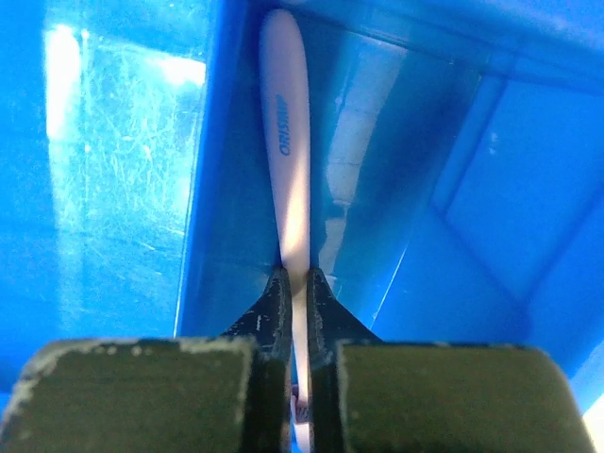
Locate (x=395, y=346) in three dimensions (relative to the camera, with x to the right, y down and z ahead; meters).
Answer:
(0.008, 0.011, 0.034)

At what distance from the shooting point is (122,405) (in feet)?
0.10

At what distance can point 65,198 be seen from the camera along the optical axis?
0.422 feet

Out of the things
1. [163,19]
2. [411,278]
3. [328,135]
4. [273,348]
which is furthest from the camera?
[411,278]

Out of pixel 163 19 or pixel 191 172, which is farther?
pixel 191 172

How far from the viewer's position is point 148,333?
6.26 inches

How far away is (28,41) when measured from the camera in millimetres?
106

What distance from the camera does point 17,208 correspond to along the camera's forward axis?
0.13 meters

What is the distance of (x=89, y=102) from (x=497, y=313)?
0.457 ft

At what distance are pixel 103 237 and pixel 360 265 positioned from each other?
100mm

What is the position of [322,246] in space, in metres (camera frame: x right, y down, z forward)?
(0.007, 0.006, 0.148)

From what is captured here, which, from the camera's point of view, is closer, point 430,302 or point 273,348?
point 273,348

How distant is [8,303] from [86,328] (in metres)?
0.03

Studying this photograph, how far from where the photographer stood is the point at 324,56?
0.12 m

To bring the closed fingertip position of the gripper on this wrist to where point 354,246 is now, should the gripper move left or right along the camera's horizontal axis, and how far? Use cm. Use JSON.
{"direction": "right", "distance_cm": 2.1}

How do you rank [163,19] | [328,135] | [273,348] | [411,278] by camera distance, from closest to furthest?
[273,348], [163,19], [328,135], [411,278]

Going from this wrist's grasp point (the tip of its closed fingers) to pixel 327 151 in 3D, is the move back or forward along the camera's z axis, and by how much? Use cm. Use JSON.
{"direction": "back", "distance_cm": 2.0}

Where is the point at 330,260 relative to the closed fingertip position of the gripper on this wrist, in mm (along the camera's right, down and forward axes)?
(12, -7, 2)

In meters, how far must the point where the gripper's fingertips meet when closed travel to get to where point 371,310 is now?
0.04

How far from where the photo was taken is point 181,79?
114 millimetres

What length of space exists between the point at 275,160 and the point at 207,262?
53mm

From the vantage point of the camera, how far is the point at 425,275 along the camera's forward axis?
0.14 metres

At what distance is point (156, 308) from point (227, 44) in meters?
0.11

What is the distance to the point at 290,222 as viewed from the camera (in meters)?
0.13

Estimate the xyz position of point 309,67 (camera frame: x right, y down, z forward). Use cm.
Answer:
(0.1, -5.2, 11.6)
